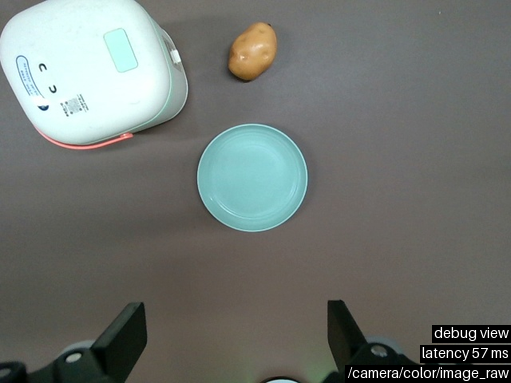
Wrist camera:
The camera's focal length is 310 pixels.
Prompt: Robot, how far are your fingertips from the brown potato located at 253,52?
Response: Approximately 41.6 centimetres

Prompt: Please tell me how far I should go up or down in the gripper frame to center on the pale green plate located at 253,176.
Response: Up 2.8 centimetres

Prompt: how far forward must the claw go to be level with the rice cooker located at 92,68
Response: Approximately 22.2 centimetres

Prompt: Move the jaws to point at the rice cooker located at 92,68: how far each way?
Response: Left 18.6 centimetres, up 17.0 centimetres

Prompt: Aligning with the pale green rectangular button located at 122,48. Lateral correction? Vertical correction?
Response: Left 14.8 centimetres, up 19.1 centimetres

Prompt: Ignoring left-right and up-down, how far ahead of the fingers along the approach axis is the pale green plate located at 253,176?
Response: Approximately 42.0 centimetres

